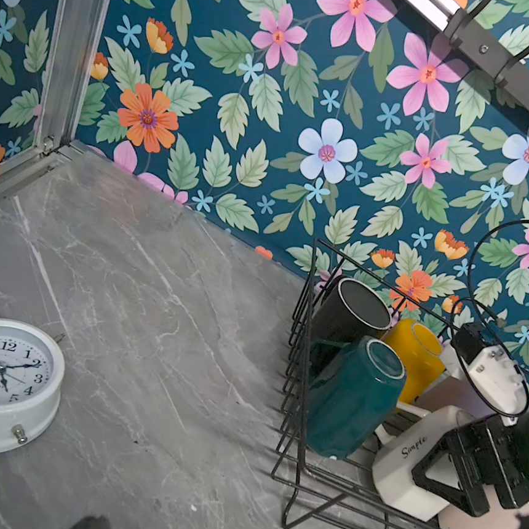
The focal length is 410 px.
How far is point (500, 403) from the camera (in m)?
0.389
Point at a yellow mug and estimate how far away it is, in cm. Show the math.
Position in the image: (413, 340)
Edges: (405, 319), (425, 390)
Size in the image = √((425 - 405)² + (390 - 319)²) = 74 px
Actual size ≈ 9.0 cm
Depth = focal length × actual size / size in the image = 410 × 9.0 / 74 = 49.9 cm
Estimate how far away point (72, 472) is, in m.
0.321
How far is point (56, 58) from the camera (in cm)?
54.8
